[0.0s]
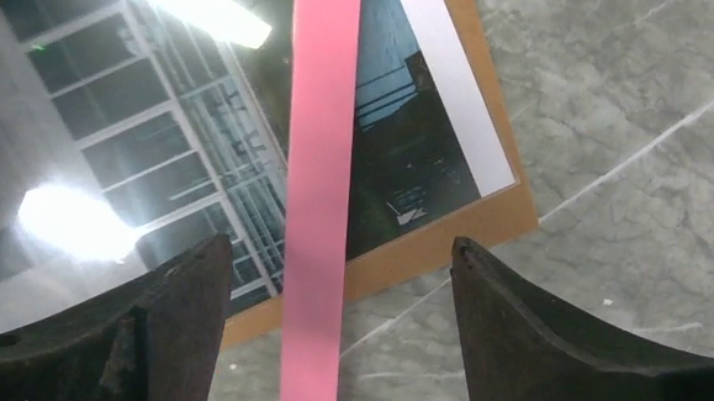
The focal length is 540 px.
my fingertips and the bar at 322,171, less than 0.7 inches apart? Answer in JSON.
{"estimate": false}
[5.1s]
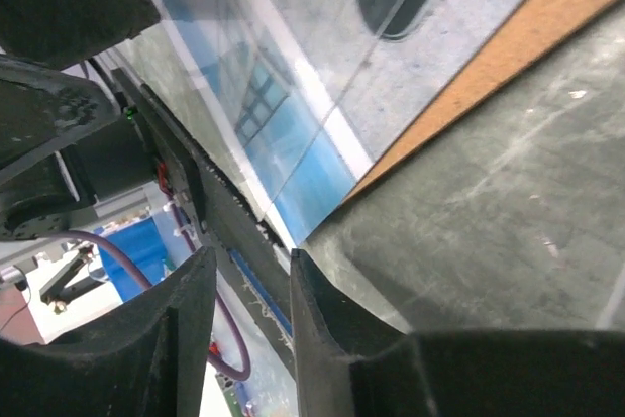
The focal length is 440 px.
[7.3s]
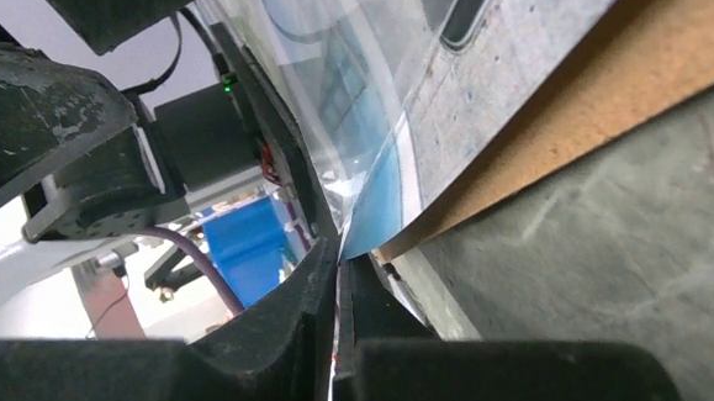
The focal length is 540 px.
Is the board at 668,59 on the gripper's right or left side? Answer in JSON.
{"estimate": "right"}
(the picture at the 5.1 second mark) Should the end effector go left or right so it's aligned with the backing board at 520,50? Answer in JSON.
{"estimate": "right"}
